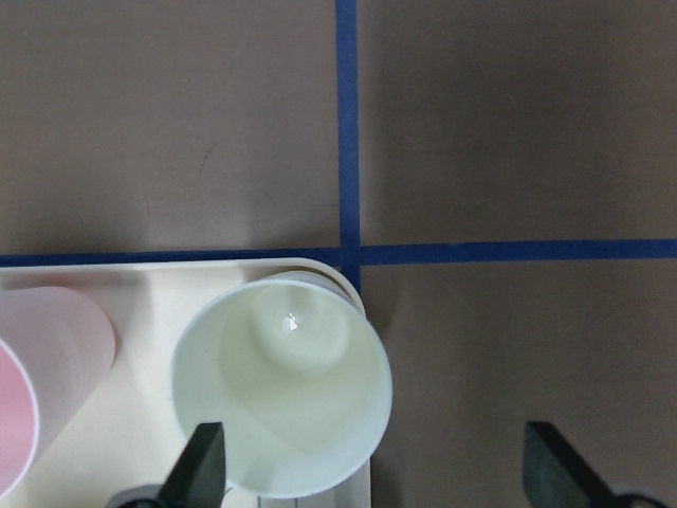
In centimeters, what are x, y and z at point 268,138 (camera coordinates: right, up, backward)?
(-3.2, 5.0, -21.2)

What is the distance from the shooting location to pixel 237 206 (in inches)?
8.53

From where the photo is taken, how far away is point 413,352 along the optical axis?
0.753 feet

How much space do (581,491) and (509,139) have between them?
148 mm

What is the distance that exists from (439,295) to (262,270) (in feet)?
0.27

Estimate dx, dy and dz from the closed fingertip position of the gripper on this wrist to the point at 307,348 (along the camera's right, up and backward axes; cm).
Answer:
(-2.8, 1.4, -6.7)

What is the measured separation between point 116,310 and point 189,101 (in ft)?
0.33

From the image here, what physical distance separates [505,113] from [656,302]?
11.4cm

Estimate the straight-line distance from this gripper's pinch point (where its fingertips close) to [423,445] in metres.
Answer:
0.09

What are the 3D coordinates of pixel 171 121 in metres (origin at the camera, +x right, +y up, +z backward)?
(-0.074, 0.057, -0.210)

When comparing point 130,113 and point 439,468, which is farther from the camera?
point 439,468

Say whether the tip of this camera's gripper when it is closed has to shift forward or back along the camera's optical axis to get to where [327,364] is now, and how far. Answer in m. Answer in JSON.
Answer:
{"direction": "forward", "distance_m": 0.066}

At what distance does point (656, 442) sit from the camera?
0.24 m

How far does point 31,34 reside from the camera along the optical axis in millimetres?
204

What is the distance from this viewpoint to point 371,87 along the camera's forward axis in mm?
209

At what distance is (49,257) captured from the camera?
0.22 meters

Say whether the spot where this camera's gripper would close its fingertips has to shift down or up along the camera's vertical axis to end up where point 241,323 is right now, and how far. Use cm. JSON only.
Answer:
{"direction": "up", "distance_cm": 2.7}

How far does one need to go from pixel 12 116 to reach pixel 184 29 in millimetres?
84

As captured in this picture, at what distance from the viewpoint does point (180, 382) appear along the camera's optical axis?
17.6 cm

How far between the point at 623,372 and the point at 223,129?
217 mm

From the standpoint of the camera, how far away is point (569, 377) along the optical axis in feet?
0.77

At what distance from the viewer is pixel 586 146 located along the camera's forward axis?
0.709 feet

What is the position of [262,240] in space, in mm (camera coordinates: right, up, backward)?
(-36, 6, -219)
